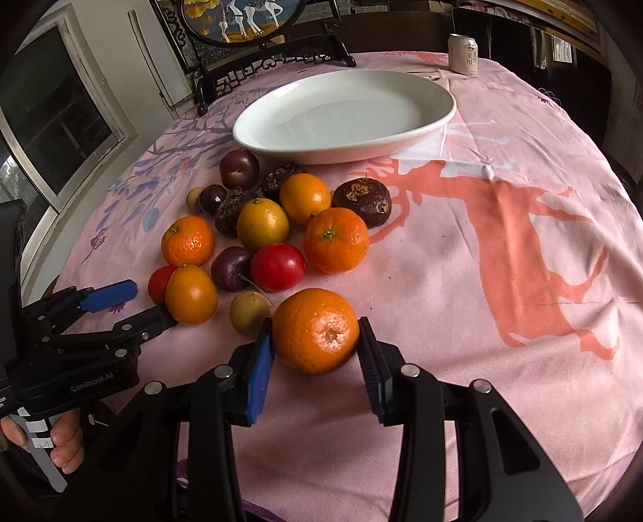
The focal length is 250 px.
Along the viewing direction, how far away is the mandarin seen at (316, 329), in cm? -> I'd estimate 9.9 cm.
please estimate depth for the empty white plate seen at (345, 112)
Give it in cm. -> Somewhere near 26.1 cm.
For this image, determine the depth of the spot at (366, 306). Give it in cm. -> Approximately 13.3 cm.
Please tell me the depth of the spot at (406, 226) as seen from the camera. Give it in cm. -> About 15.7 cm.
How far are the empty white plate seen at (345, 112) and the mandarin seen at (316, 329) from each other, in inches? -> About 10.5 in.
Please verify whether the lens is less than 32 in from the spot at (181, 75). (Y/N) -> N
